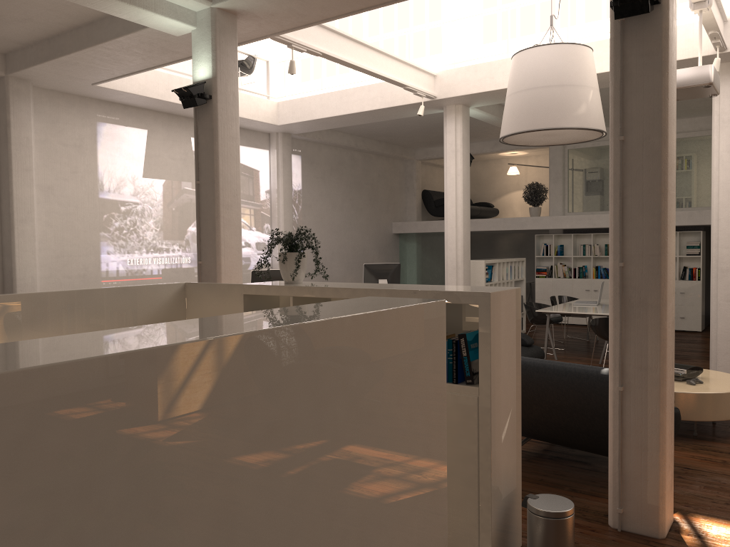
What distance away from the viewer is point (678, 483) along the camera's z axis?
5837 millimetres

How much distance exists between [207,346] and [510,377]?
279 centimetres

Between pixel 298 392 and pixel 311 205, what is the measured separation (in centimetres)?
1430

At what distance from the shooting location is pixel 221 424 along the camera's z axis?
2.25 metres

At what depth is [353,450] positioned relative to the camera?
114 inches

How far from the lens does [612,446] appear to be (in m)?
4.91

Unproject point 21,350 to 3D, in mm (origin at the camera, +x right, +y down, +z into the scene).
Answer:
(-1069, 241, 1970)

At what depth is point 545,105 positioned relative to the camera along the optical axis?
787 centimetres

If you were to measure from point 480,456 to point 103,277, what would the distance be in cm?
948

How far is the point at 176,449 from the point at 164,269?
11349 millimetres

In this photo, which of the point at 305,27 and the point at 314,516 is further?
the point at 305,27

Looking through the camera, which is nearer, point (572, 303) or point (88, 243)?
point (88, 243)

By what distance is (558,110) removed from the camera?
25.6 ft

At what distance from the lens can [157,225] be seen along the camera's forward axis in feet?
41.8

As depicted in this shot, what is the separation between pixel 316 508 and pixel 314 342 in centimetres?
71

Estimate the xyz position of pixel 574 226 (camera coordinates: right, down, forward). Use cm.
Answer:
(552, -123, 1668)

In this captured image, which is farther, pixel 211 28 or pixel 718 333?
pixel 718 333

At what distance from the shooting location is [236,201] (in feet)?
24.8

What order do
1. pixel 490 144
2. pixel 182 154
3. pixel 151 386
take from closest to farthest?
1. pixel 151 386
2. pixel 182 154
3. pixel 490 144

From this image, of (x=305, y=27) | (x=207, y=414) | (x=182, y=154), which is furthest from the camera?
(x=182, y=154)

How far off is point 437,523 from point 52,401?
2481 mm

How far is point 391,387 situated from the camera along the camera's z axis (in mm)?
3171

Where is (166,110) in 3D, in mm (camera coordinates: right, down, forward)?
(-3971, -3258, 12645)
